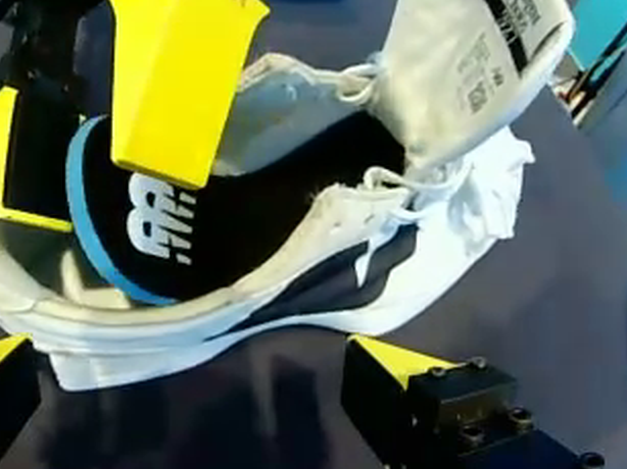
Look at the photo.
### Less than 400 millimeters from the camera: is that where pixel x=260, y=386 is? Format: JSON
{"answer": true}

### What's the camera depth reading for pixel x=395, y=64 (millimeters)? Format: JSON
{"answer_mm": 153}

### What's the distance to pixel x=403, y=78 from the camera position (millimeters)? Format: JSON
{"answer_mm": 152}

### Please estimate how far pixel x=278, y=129 lies from pixel x=258, y=131. Measure in millimeters. Format: JSON
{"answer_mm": 8}

### Compute the norm of the vector from pixel x=395, y=64 to pixel x=180, y=323. Measure in millimeters. Format: JSON
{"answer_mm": 118}

